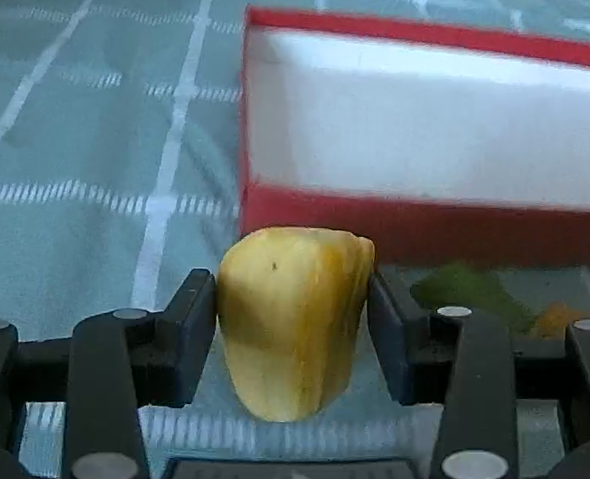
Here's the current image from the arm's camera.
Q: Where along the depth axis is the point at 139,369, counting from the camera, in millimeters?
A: 98 mm
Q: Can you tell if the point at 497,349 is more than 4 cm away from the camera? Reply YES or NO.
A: YES
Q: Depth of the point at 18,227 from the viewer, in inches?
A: 9.0 in
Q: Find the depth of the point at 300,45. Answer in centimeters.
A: 36.4 cm
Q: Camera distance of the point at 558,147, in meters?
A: 0.328 m
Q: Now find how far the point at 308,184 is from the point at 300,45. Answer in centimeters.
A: 13.0 cm
